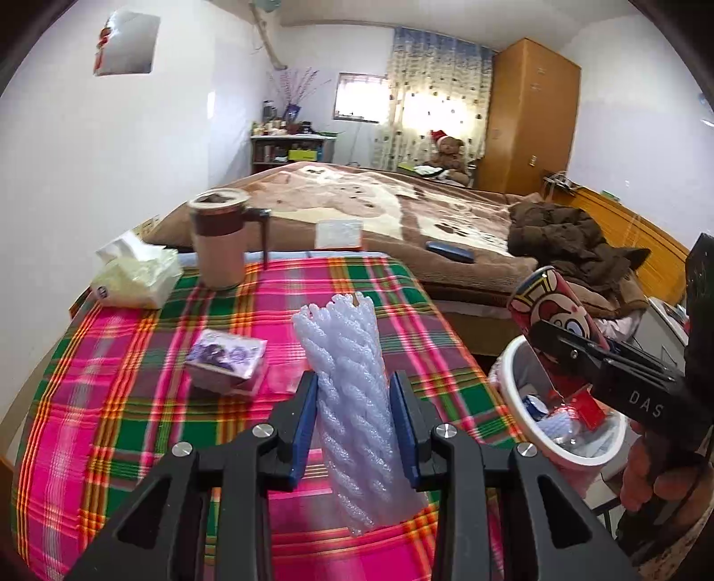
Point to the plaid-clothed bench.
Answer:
(133, 402)

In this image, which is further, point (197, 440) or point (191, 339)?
point (191, 339)

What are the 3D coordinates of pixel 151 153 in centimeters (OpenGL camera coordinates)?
(-107.7, 83.9, -100.3)

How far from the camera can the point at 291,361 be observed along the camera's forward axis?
285mm

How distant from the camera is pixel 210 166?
159.9cm

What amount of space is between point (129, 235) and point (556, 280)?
1.728 ft

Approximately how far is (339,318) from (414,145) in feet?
8.806

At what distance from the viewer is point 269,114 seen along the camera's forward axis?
2.055 metres

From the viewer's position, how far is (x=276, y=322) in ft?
1.094

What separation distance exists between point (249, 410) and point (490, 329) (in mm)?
632

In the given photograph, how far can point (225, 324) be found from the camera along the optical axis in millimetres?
318

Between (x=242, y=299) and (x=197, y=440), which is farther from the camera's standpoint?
(x=242, y=299)

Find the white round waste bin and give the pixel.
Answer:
(509, 384)

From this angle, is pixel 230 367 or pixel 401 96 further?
pixel 401 96

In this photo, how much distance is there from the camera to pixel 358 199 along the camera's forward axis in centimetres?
105.3

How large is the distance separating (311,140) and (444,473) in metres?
2.615

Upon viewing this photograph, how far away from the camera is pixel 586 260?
71.0cm

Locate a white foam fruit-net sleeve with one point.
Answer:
(352, 402)

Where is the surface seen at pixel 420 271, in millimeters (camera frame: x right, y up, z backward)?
(158, 89, -626)

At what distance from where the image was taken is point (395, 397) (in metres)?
0.101
